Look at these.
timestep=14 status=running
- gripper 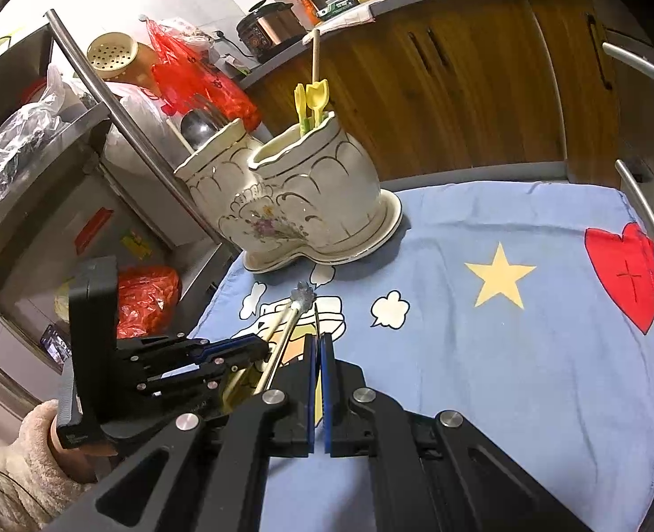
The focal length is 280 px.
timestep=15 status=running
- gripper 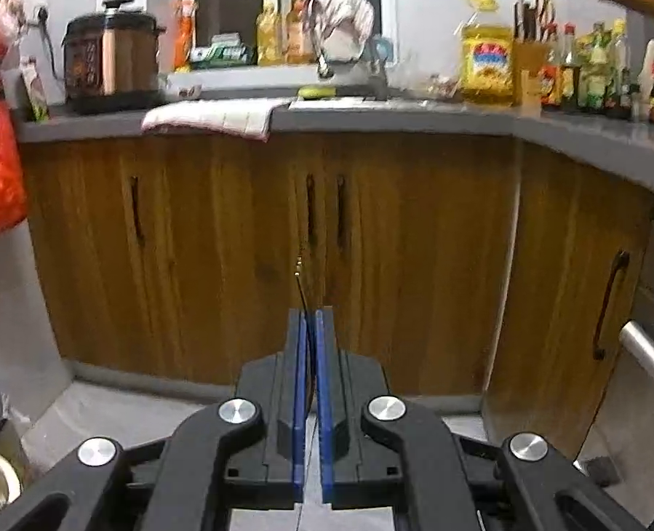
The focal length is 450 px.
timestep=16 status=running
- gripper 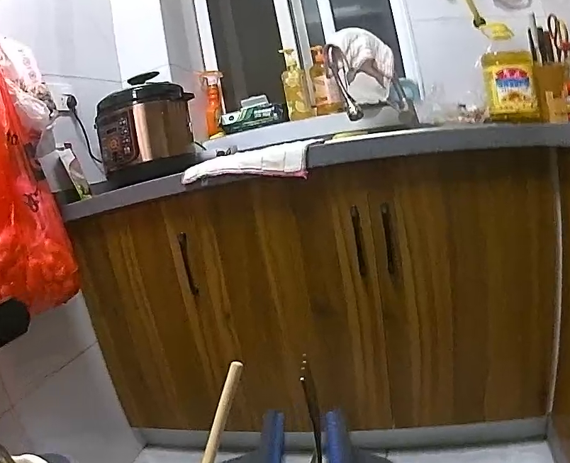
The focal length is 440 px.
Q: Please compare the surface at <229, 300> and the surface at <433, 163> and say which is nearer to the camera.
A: surface at <433, 163>
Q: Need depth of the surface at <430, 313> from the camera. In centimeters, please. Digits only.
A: 90.3
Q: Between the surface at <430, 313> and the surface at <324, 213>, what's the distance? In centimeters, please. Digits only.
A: 31.6
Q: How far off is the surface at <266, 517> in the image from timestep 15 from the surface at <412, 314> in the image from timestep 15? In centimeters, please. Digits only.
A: 56.3
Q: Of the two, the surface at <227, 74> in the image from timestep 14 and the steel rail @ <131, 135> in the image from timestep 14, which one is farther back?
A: surface at <227, 74> in the image from timestep 14
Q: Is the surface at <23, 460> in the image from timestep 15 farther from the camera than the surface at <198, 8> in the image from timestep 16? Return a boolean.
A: False
